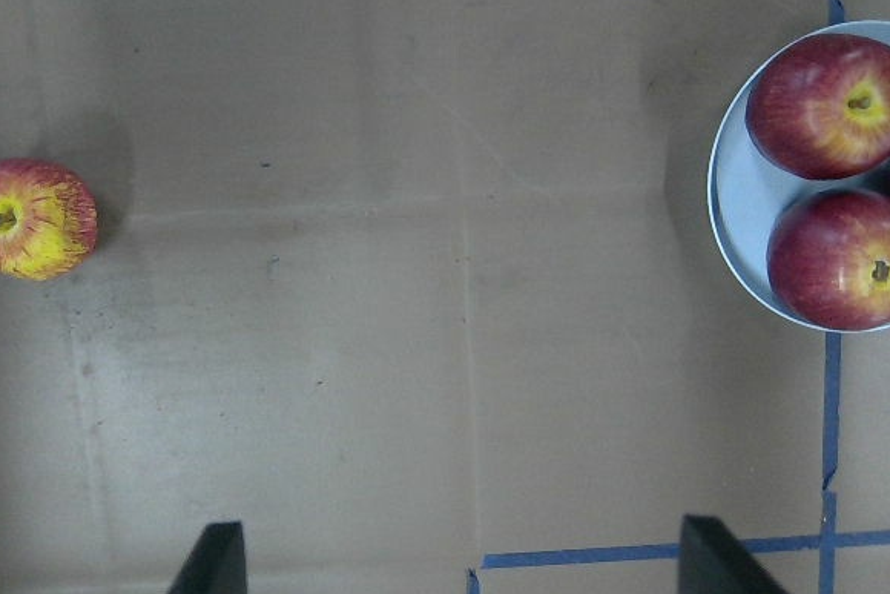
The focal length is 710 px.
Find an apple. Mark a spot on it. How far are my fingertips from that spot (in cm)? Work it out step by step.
Where the fingertips would meet: at (458, 538), depth ≈ 16.0 cm
Apple: at (25, 217), depth ≈ 37.9 cm
Ahead = object depth - fingertip depth = 37.9 - 16.0 = 21.9 cm
Right of the fingertips ≈ -21.4 cm
Down from the fingertips ≈ -9.2 cm
Distance = √(ahead² + right² + down²) = √(21.9² + (-21.4)² + (-9.2)²) = 32.0 cm
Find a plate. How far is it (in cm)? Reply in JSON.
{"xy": [751, 191], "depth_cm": 42.9}
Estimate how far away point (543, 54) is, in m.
0.42
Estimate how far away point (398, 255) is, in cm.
44.3
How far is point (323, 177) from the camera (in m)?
0.44
